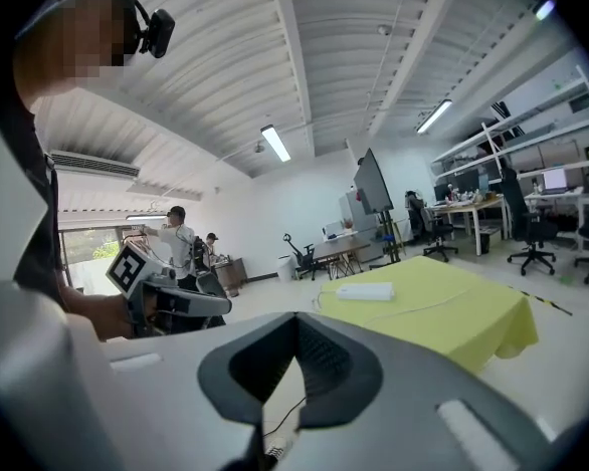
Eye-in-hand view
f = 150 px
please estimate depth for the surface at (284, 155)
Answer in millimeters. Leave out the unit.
2698
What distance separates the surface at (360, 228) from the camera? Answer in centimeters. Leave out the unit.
287.5
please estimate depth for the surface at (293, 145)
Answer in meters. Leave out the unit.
3.012
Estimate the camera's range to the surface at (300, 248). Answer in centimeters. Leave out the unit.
370.2
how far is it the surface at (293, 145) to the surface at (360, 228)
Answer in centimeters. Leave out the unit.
225.5
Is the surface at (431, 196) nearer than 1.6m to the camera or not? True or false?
False.
